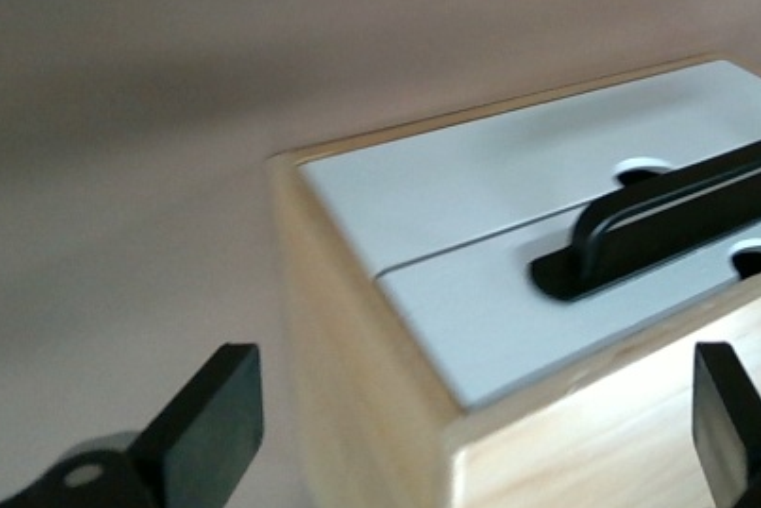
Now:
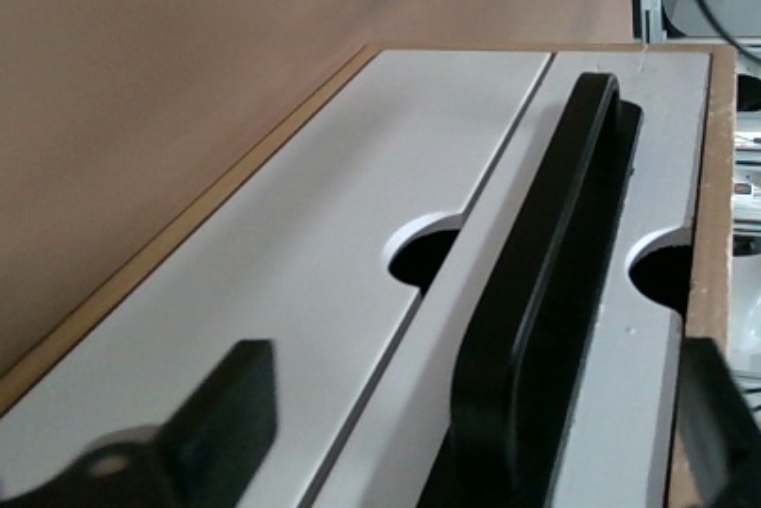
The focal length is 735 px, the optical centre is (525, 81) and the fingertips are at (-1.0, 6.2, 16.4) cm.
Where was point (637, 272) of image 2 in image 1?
[743, 255]
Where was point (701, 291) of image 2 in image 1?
out of view
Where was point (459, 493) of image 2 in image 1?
[563, 265]
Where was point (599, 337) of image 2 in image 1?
[684, 262]
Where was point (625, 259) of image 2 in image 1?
[738, 243]
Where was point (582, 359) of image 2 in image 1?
[662, 261]
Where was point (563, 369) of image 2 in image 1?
[647, 257]
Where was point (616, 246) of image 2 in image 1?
[740, 234]
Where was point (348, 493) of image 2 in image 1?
[521, 237]
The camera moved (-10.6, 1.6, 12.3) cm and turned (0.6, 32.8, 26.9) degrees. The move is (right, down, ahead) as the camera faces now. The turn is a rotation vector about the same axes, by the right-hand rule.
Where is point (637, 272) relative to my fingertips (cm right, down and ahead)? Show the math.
Match in image 1: (743, 255)
Lens distortion: small
With the camera's turn undone = (743, 255) rotated by (-0.6, -32.8, -26.9) degrees = (383, 241)
Parallax in x = 383 - 637 = -254 px
Pixels from centre = 383 - 525 = -142 px
Depth = (focal length * move right - pixels from centre * move ahead) / parallax = (735 * (-10.6) - (-142) * 12.3) / (-254) = (-7791 - (-1746.6)) / (-254) = -6044.4 / (-254) = 23.8 cm
Right of the camera = (x - centre x) * depth / focal length = (637 - 525) * 23.8 / 735 = 3.6 cm
Down from the camera = (y - centre y) * depth / focal length = (272 - 81) * 23.8 / 735 = 6.2 cm
From the fingertips = (right, down, depth) - fingertips = (3.6, 6.2, 23.8) - (-1.0, 6.2, 16.4) = (4.6, 0.0, 7.4) cm
Between the fingers? no
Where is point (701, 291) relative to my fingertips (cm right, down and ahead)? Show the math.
Match in image 1: out of view, so can't triangulate
Depth ≈ 21.9 cm
Right of the camera = (x - centre x) * depth / focal length = (701 - 525) * 21.9 / 735 = 5.2 cm
Down from the camera = (y - centre y) * depth / focal length = (291 - 81) * 21.9 / 735 = 6.3 cm
From the fingertips = (right, down, depth) - fingertips = (5.2, 6.3, 21.9) - (-1.0, 6.2, 16.4) = (6.2, 0.1, 5.5) cm
Between the fingers? no
